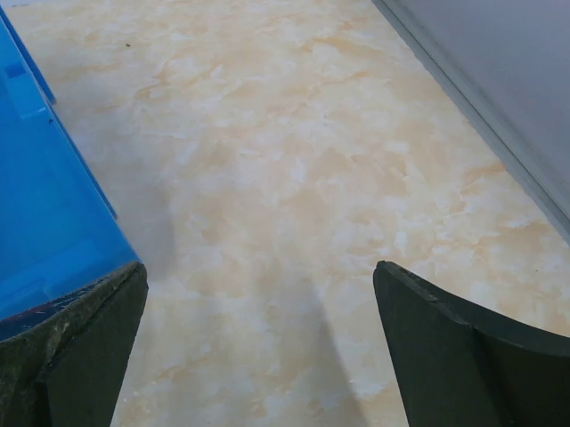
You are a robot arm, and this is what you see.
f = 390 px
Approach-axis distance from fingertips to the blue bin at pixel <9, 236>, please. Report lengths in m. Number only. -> 0.067
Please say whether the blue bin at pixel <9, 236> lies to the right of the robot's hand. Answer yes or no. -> no
